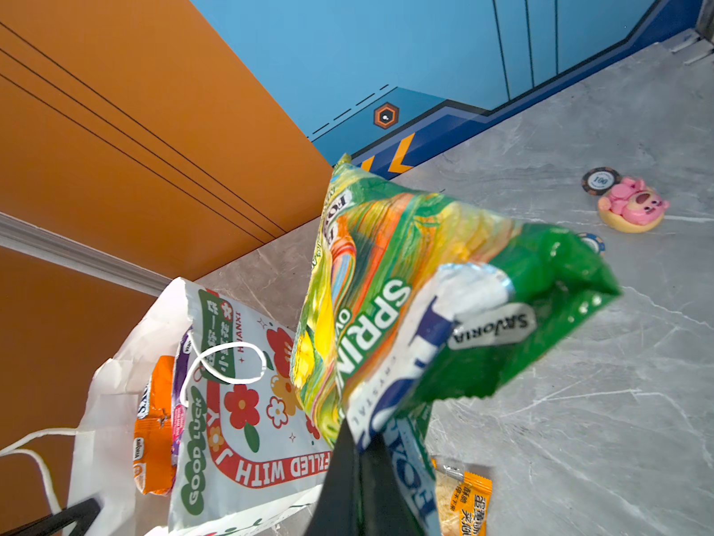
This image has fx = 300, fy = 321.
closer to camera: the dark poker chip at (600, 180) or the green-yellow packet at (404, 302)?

The green-yellow packet

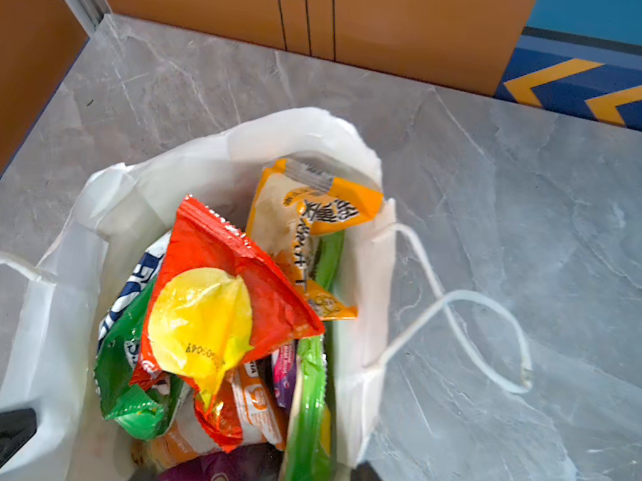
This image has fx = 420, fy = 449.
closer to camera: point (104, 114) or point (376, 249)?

Point (376, 249)

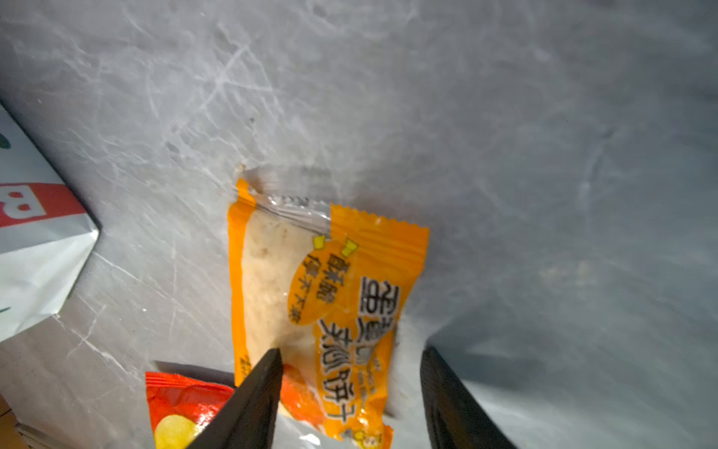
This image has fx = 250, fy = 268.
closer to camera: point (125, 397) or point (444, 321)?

Point (444, 321)

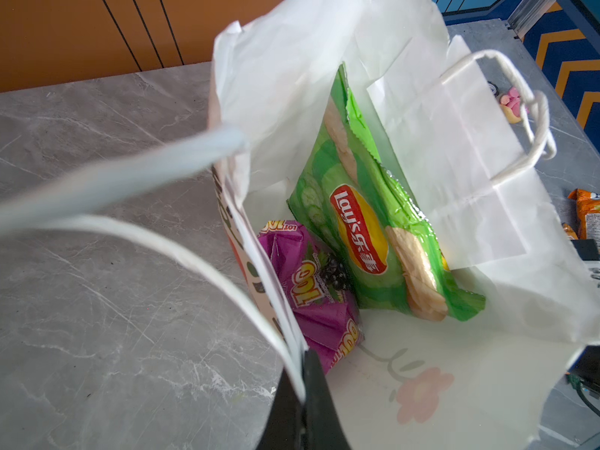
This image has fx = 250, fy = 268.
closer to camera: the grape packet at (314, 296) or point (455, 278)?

Point (455, 278)

